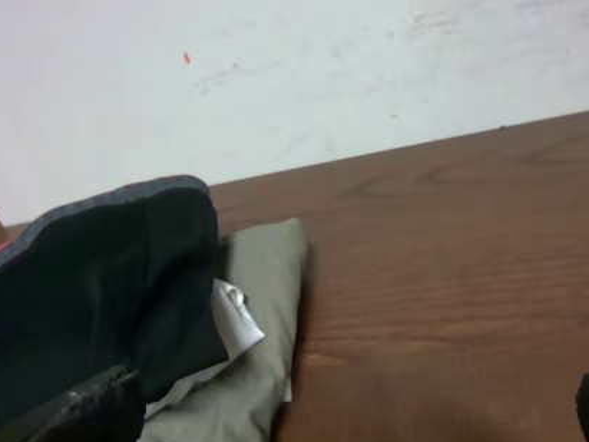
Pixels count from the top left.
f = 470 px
Is the point at 73,385 located more distant from the camera compared to the point at 45,300?
A) Yes
B) No
B

Is the point at 571,425 located more distant from the camera compared to the point at 540,263?
A) Yes
B) No
B

Is the point at 561,89 located more distant from the camera compared to the point at 356,300?
A) No
B) Yes
B

What is the depth value of the point at 288,162?
A) 61.6 centimeters
B) 39.1 centimeters
A

How far does the point at 45,300 sit from the point at 356,300?
A) 11.2 centimeters
B) 20.8 centimeters
B

